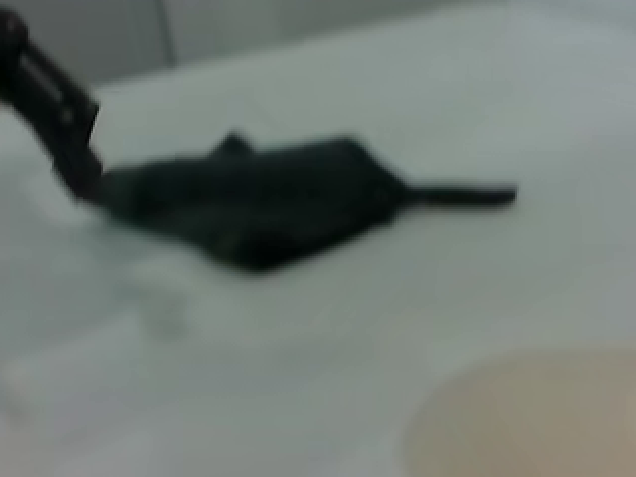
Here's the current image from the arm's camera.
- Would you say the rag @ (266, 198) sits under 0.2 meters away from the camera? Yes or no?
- no
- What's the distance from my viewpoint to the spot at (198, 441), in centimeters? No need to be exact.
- That's 40 centimeters.
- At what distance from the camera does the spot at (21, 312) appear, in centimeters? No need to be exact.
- 51 centimeters from the camera.
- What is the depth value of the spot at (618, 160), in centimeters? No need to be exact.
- Somewhere near 60 centimeters.
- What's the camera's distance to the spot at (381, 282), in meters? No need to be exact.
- Around 0.50 meters.
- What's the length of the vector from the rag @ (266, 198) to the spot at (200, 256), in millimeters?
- Straight line: 41 millimeters.
